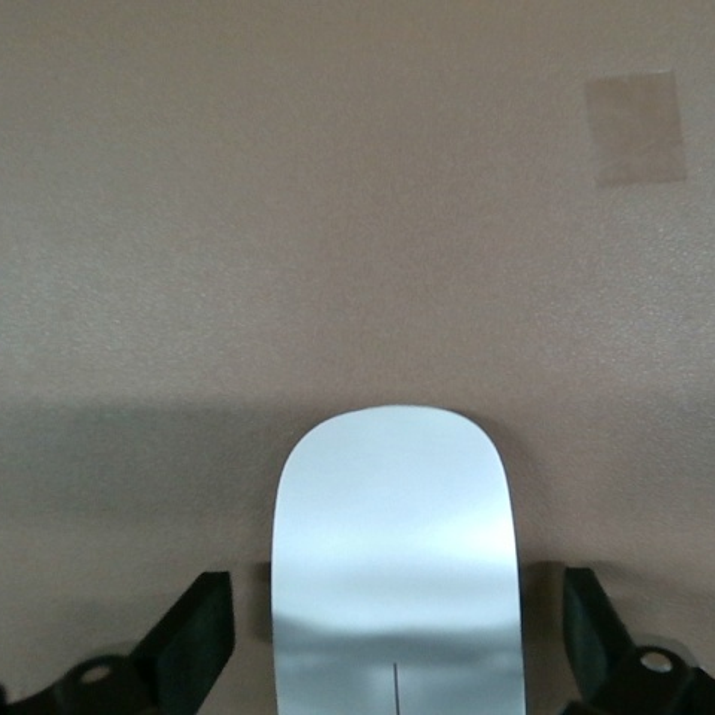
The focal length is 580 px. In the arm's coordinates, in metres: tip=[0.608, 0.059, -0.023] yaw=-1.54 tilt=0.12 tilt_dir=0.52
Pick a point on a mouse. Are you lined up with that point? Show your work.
Mouse: pixel (398, 559)
Where the gripper would land: (400, 582)
Error right in the picture ≈ 0.003 m
Error up in the picture ≈ 0.016 m
Picture right, in the arm's axes = (cos(yaw), sin(yaw)) = (cos(-1.54), sin(-1.54)) = (0.031, -1.000)
Picture up, in the arm's axes = (-sin(yaw), cos(yaw)) = (1.000, 0.031)
Move = error right · picture right + error up · picture up = 0.003 · (0.031, -1.000) + 0.016 · (1.000, 0.031) = (0.016, -0.003) m
Target = tip + move = (0.608, 0.059) + (0.016, -0.003) = (0.624, 0.056) m
Length of the move = √(0.016² + (-0.003)²) = 0.016 m
Lined up (within 0.02 m)? 0.016 < 0.02, so yes
